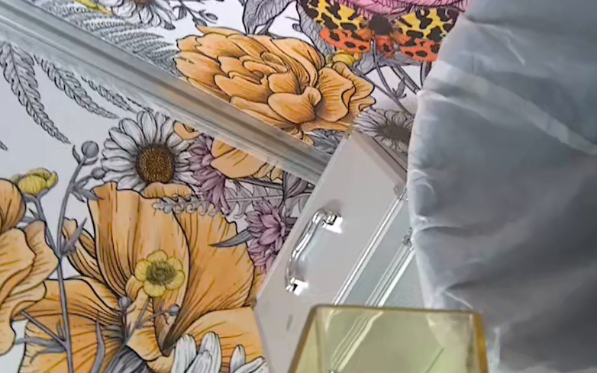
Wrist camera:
1. Compare the depth of the spot at pixel 558,91 and the spot at pixel 293,4. Which is farther?
spot at pixel 293,4
2. Compare the depth of the spot at pixel 592,91 and the spot at pixel 487,265. Which is farther?
spot at pixel 592,91
3. Compare the depth of the spot at pixel 11,255 and the spot at pixel 276,143. Which is farther?
spot at pixel 276,143
4. i need the depth for the spot at pixel 79,3
(Unit: centimeters) Roughly is fine.
63
5. Estimate the real-world distance between the spot at pixel 11,255 and the spot at pixel 558,91. (Unit: centimeters) Roughly is fine.
62
6. Measure how far the spot at pixel 487,265 and the spot at pixel 79,3 are from each other. (Unit: centimeters) Roughly is fine.
56
